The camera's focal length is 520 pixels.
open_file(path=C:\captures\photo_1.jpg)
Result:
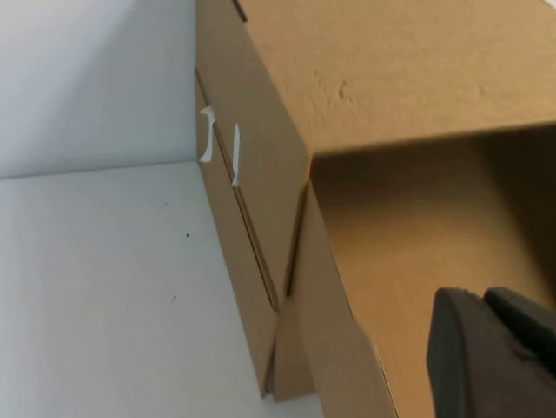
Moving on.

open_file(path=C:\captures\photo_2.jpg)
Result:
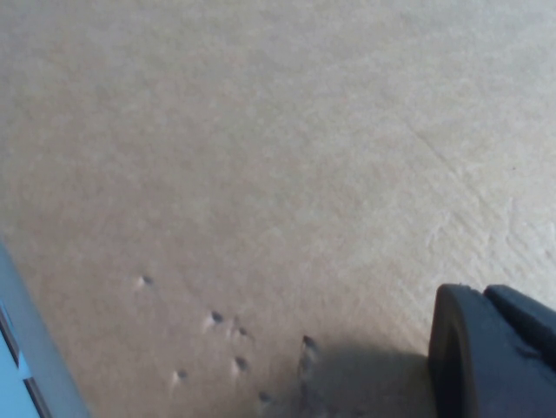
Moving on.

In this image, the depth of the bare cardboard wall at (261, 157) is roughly fifteen centimetres.
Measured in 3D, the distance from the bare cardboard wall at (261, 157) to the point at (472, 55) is nine centimetres.
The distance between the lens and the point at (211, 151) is fifteen centimetres.
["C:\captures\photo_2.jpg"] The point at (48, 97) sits fifteen centimetres from the camera.
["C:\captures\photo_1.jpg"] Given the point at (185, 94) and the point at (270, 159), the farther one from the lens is the point at (185, 94).
